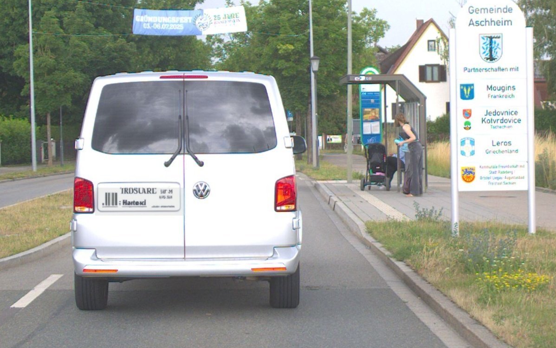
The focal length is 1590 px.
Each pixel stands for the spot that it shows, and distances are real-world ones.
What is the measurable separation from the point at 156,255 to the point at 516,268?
3.69 meters

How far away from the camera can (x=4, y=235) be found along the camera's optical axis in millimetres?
21207

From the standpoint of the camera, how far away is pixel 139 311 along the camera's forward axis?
12.5 metres

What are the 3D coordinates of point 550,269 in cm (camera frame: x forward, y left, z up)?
(1445, -246, -86)

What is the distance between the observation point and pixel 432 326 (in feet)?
39.8

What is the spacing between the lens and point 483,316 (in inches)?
465

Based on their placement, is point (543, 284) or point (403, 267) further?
point (403, 267)

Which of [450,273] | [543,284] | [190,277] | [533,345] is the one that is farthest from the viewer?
[450,273]

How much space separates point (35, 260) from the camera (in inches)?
687

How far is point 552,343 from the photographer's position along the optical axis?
31.6 ft

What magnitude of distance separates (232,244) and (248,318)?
690 mm

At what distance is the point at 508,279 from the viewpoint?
13.7 meters

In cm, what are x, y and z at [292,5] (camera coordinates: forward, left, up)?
(6621, -60, 695)

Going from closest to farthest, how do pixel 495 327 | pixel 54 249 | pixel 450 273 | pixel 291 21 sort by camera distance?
pixel 495 327 → pixel 450 273 → pixel 54 249 → pixel 291 21

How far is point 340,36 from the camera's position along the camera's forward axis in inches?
2601

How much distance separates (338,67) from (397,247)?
47.0 meters

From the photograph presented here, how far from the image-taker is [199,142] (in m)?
12.2

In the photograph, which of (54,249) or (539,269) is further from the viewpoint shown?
(54,249)

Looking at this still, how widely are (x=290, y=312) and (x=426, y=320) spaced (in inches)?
41.8

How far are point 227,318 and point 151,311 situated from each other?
0.62 metres

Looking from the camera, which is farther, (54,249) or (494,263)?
(54,249)

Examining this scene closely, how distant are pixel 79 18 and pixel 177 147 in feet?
200

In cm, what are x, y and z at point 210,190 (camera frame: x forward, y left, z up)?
(1207, 51, -13)
